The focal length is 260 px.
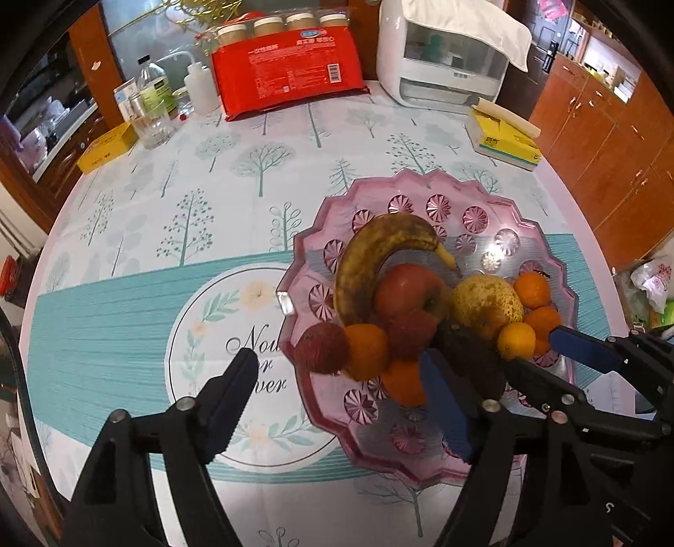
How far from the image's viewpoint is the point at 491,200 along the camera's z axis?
225 mm

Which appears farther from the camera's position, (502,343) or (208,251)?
(208,251)

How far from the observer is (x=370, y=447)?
0.134 m

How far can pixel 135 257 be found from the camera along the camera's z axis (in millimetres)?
268

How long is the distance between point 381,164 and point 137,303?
365 millimetres

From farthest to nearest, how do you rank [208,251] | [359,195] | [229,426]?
[208,251] → [359,195] → [229,426]

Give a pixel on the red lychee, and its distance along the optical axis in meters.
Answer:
(320, 348), 0.142 meters

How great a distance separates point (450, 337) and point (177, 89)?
2.338 ft

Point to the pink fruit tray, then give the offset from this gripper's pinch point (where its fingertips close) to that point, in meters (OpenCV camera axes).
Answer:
(425, 185), offset (0.091, -0.135, 0.104)

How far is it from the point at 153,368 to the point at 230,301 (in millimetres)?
115

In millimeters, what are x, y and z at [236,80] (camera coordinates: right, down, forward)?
(-175, -363, 326)

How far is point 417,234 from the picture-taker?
0.710ft

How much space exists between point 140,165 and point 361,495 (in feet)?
1.994

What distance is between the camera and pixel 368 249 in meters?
0.194

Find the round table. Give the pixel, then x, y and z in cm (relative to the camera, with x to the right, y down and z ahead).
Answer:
[176, 218], at (-21.3, -9.0, 29.3)

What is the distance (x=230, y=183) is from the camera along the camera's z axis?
12.45 inches

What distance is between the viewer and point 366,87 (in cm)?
43.5

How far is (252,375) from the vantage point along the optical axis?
10.5cm

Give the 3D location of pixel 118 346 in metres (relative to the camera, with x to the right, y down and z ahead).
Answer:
(-0.254, 0.072, 0.217)

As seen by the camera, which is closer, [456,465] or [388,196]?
[456,465]
